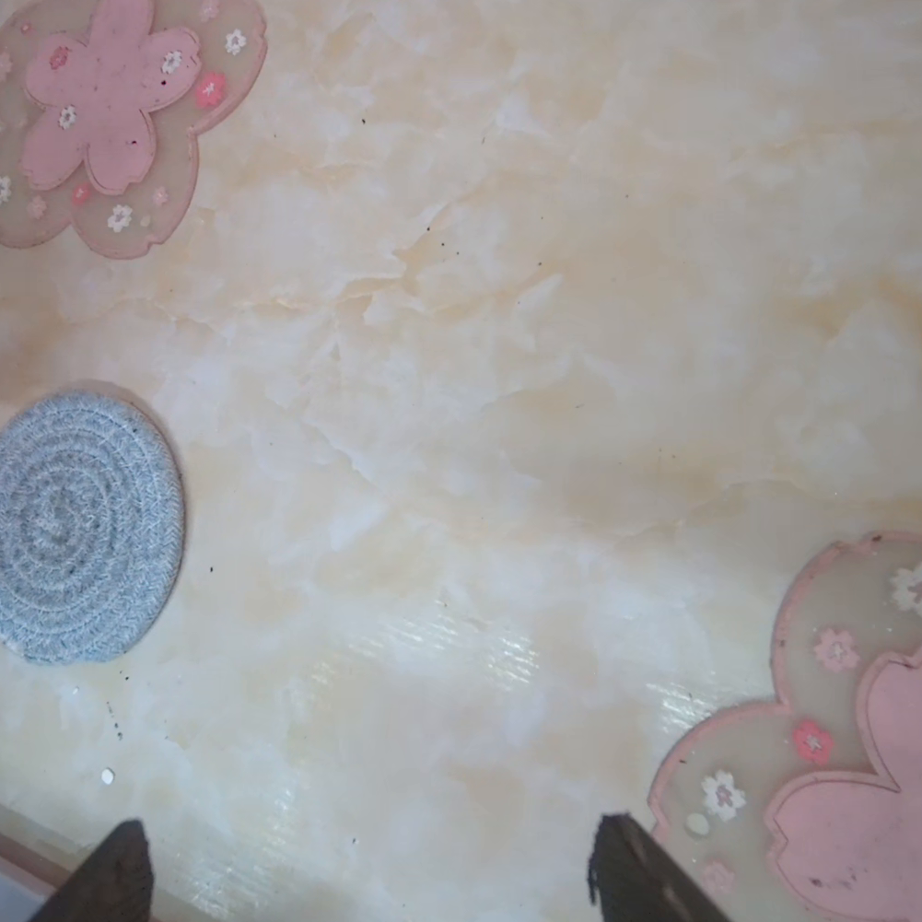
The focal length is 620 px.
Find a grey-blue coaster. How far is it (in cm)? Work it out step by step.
Position in the image: (71, 554)
Edge pixels: (72, 392), (72, 661)
Apparent size = 661 - 392 = 269 px
Actual size ≈ 10.6 cm
Distance from the camera = focal length * actual size / apparent size = 620 * 10.6 / 269 = 24.4 cm
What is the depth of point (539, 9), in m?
0.225
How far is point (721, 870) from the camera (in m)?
0.172
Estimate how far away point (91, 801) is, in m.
0.237
